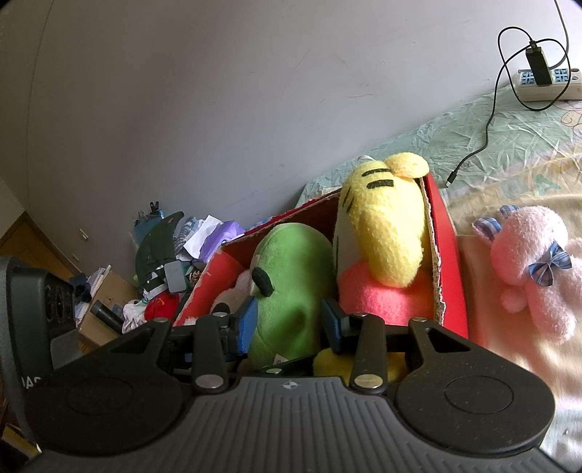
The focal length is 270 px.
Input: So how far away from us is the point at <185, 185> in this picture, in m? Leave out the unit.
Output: 0.847
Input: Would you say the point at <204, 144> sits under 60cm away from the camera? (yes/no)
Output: no
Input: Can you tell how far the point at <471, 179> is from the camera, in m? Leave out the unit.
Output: 0.315
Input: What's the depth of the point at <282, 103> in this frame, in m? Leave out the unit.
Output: 0.592
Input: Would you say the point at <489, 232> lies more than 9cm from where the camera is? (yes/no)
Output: yes
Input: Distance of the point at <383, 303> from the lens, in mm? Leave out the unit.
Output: 134
